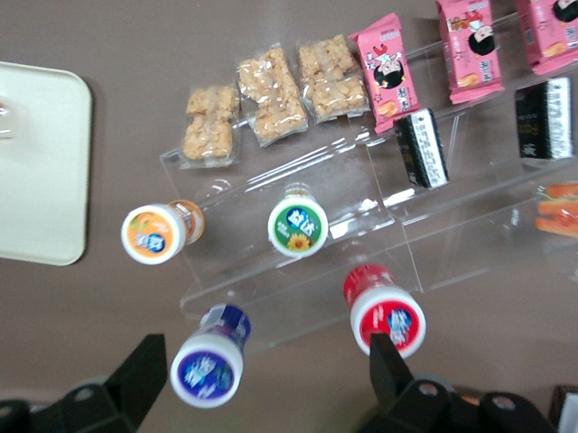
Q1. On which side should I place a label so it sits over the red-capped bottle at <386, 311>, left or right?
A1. right

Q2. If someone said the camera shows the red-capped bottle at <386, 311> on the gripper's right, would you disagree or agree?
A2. agree

